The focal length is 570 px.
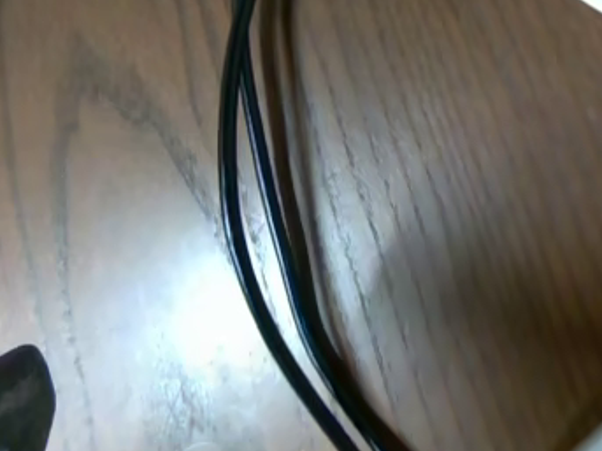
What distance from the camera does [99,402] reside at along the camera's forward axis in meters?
0.193

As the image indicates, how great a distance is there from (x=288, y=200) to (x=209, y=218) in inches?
1.04

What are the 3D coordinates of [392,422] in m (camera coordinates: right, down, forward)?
(0.024, 0.052, 0.152)

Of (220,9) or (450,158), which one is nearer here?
(450,158)

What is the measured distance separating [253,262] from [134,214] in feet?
0.146

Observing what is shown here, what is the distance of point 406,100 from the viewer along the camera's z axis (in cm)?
14.4

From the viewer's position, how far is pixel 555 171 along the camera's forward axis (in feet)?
0.430

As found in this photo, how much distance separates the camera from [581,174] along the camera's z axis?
5.07 inches

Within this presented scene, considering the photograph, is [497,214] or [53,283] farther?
[53,283]

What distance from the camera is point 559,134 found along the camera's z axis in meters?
0.130

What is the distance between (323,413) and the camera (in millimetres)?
158

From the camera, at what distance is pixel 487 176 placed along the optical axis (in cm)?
13.8

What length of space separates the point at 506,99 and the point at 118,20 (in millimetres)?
122

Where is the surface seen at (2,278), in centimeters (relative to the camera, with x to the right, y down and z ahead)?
(-10.6, 1.8, 20.7)

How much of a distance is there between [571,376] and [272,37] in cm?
11.6

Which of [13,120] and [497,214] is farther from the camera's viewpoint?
[13,120]

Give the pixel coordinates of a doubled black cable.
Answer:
(230, 211)

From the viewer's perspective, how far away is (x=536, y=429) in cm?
13.8
